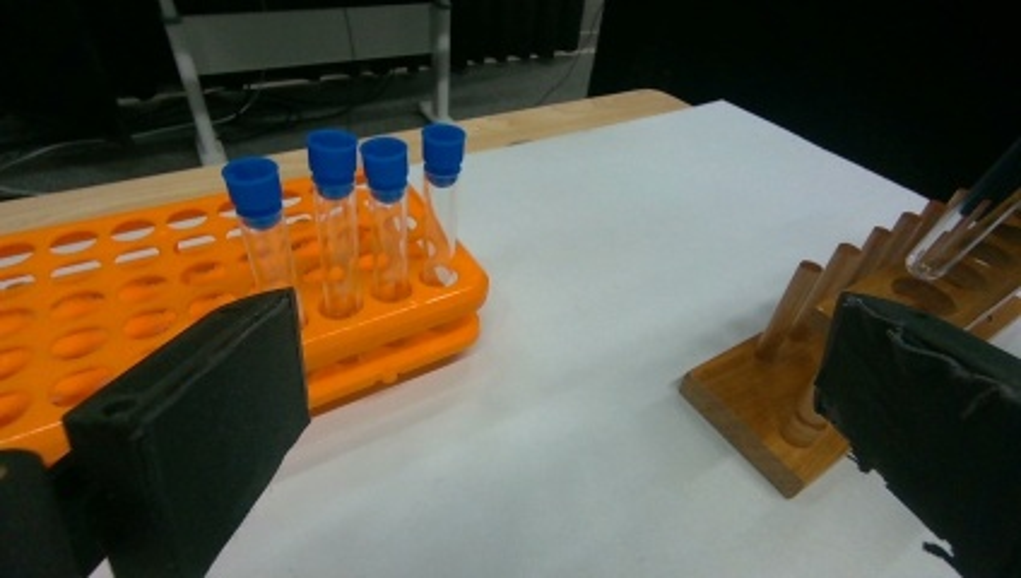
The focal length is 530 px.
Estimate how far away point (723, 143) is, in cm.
49.4
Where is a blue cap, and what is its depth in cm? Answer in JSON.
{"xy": [384, 150], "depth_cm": 18.1}
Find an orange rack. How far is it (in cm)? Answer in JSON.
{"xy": [111, 278], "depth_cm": 21.6}
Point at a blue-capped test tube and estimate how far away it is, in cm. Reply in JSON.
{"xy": [331, 143], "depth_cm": 17.3}
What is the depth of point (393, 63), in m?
2.161
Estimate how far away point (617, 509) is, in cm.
21.3
